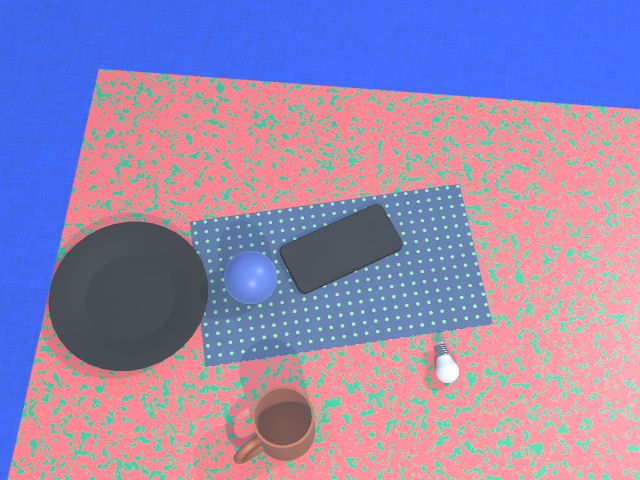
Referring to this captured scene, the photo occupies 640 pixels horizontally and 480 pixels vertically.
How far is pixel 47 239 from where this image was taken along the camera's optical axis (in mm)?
2021

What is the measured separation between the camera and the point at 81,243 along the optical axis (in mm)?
1217

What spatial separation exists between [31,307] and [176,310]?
88.0 centimetres

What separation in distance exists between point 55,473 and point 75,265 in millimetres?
262

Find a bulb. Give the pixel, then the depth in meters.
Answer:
(445, 364), 1.137 meters

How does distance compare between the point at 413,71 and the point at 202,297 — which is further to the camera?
the point at 413,71

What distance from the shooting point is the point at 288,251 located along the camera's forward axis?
121.8 cm

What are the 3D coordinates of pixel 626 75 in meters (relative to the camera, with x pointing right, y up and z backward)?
(0.714, 0.383, -2.179)

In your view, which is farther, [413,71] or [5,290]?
[413,71]

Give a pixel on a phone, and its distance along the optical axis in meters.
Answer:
(340,248), 1.219 meters

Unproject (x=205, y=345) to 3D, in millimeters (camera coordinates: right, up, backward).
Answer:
(-144, -133, -1176)

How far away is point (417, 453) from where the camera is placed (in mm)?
1120

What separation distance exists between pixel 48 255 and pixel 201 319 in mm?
941

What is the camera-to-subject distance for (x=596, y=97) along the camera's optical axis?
215.5 cm

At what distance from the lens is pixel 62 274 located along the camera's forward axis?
3.939 feet

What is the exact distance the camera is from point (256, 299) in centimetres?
115.9

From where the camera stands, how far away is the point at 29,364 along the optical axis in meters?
1.91

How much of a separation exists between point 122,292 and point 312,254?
9.80 inches

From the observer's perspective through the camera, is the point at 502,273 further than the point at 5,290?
No
